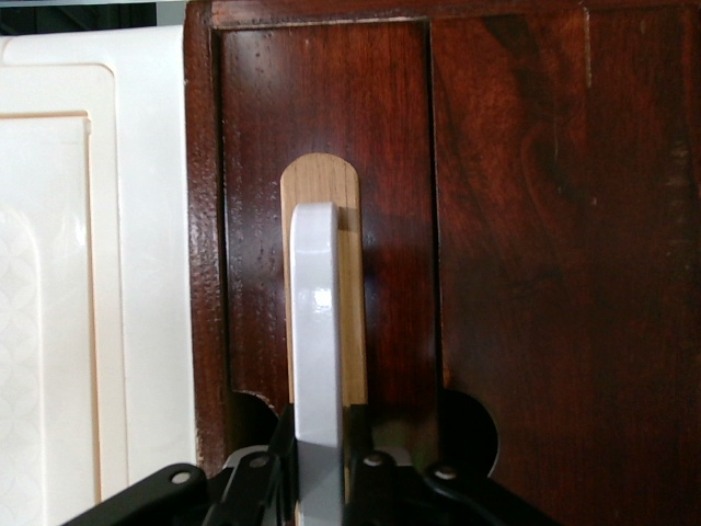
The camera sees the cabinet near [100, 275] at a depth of 16.8 centimetres.
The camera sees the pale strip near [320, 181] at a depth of 15.8 centimetres.
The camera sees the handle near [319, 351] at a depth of 13.0 centimetres.
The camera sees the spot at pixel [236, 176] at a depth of 16.4 centimetres.
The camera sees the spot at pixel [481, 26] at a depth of 15.6 centimetres.
